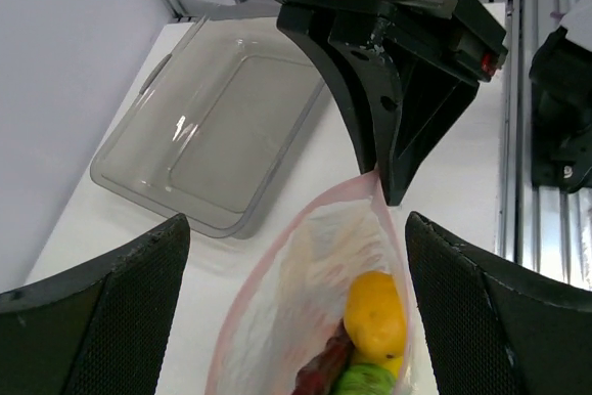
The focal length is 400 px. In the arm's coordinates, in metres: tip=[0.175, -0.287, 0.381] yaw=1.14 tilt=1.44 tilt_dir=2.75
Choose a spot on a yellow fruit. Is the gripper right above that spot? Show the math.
Yellow fruit: at (377, 314)
Spot straight below the gripper: (381, 336)
Gap right in the picture ≈ -0.001 m
Gap up in the picture ≈ 0.018 m
Picture right, in the arm's axes = (cos(yaw), sin(yaw)) = (cos(1.14), sin(1.14)) = (0.418, 0.909)
Picture up, in the arm's axes = (-sin(yaw), cos(yaw)) = (-0.909, 0.418)
Move = gap right · picture right + gap up · picture up = -0.001 · (0.418, 0.909) + 0.018 · (-0.909, 0.418) = (-0.017, 0.007) m
Goal = tip + move = (0.175, -0.287) + (-0.017, 0.007) = (0.158, -0.280) m
Distance to move = √((-0.017)² + 0.007²) = 0.018 m
Lined up (within 0.02 m)? 0.018 < 0.02, so yes
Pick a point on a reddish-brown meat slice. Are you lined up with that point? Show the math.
Reddish-brown meat slice: at (323, 372)
Spot straight below the gripper: (381, 336)
Gap right in the picture ≈ -0.043 m
Gap up in the picture ≈ -0.031 m
Picture right, in the arm's axes = (cos(yaw), sin(yaw)) = (cos(1.14), sin(1.14)) = (0.418, 0.909)
Picture up, in the arm's axes = (-sin(yaw), cos(yaw)) = (-0.909, 0.418)
Move = gap right · picture right + gap up · picture up = -0.043 · (0.418, 0.909) + (-0.031) · (-0.909, 0.418) = (0.010, -0.052) m
Goal = tip + move = (0.175, -0.287) + (0.010, -0.052) = (0.185, -0.339) m
Distance to move = √(0.010² + (-0.052)²) = 0.053 m
Lined up (within 0.02 m)? 0.053 ≥ 0.02, so no
